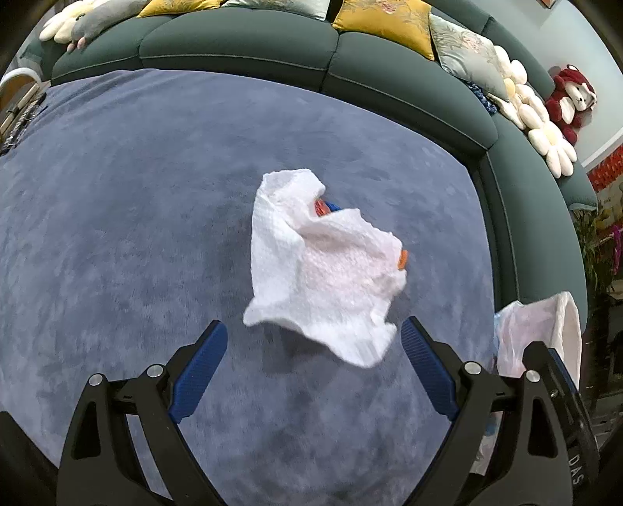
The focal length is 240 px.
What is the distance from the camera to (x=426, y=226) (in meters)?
0.263

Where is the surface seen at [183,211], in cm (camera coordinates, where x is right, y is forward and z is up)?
(-11.9, 19.6, 3.8)

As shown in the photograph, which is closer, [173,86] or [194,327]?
[194,327]

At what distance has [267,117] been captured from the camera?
26.3 cm

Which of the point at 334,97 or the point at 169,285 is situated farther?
the point at 334,97

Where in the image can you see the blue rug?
[117, 234]

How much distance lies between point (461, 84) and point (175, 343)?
1.165 metres

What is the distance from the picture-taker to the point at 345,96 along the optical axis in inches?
26.12

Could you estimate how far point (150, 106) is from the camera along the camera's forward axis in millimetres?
229

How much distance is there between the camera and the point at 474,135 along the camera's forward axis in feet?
2.198

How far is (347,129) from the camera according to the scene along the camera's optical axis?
290 mm

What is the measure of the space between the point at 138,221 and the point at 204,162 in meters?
0.091

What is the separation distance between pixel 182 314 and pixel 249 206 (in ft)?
0.373

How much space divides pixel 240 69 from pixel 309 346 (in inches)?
31.85

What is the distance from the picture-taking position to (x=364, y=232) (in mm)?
178

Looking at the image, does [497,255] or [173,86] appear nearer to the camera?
[173,86]

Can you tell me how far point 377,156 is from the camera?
285 millimetres

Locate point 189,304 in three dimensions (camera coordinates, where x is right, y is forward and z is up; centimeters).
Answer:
(-9.9, 17.1, -4.1)
